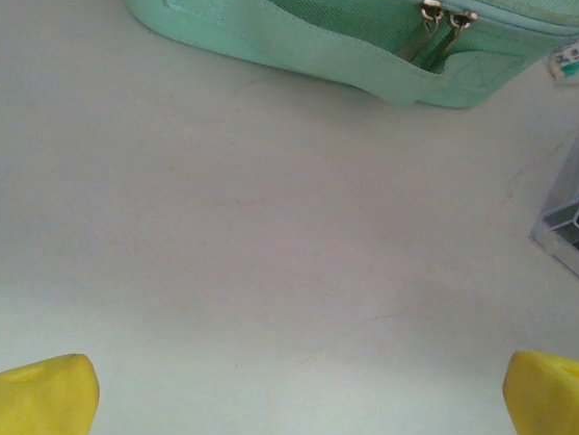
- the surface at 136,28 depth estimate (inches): 9
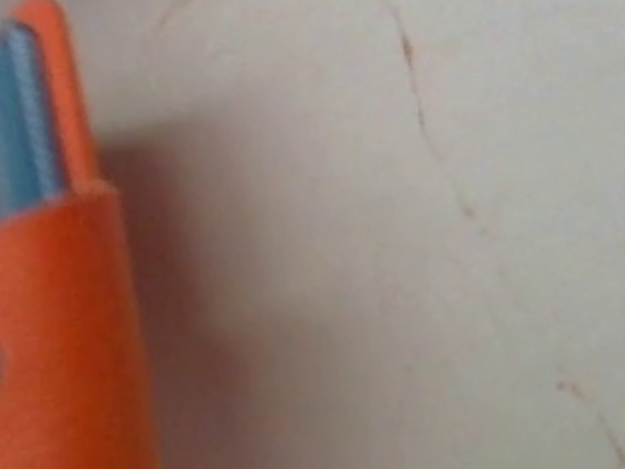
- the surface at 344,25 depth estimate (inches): 5
